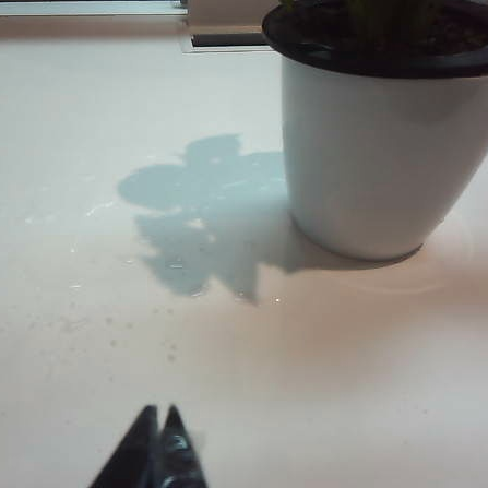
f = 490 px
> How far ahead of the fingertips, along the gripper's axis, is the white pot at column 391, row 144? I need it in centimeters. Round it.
17 centimeters from the fingertips.
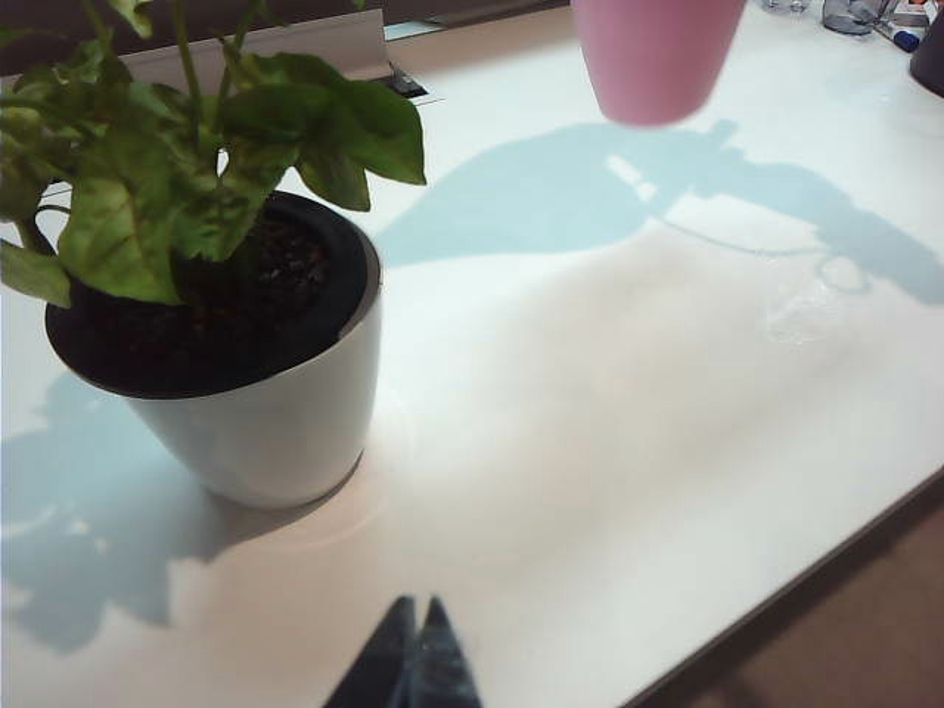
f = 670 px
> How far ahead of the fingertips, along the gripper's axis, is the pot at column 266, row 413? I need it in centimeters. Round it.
16 centimeters from the fingertips.
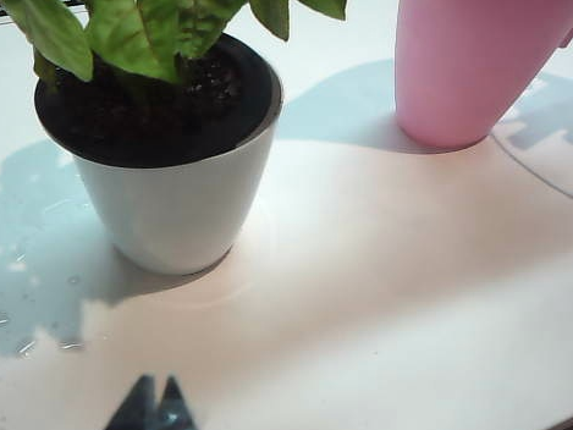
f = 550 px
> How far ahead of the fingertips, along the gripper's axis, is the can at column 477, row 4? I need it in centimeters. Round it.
31 centimeters from the fingertips.
